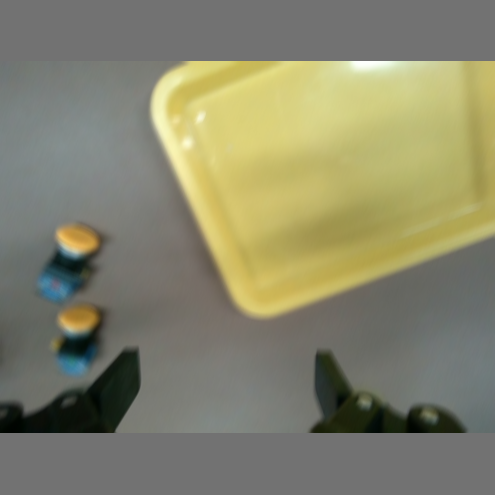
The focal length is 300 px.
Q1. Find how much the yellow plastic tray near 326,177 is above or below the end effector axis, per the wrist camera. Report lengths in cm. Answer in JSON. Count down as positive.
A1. {"down_cm": -11.6}

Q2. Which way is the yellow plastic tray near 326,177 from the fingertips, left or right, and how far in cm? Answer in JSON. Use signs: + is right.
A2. {"right_cm": 9.5}

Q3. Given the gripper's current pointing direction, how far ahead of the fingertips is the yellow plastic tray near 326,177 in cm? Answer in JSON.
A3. {"value_cm": 17.2}

